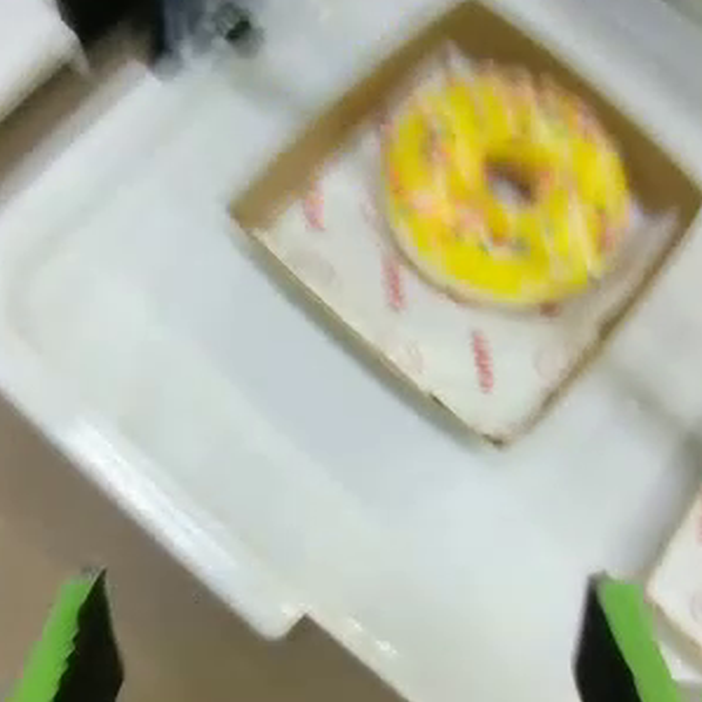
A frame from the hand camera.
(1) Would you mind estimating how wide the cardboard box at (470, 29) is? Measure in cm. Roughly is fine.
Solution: About 13 centimetres across.
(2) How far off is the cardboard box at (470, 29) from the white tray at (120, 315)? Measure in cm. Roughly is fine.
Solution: The distance is about 18 centimetres.
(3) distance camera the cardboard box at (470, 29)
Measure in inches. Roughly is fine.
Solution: Around 13 inches.
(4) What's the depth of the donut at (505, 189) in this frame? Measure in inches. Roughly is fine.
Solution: 12 inches from the camera.
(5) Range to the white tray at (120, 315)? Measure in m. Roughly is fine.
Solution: It's about 0.31 metres away.
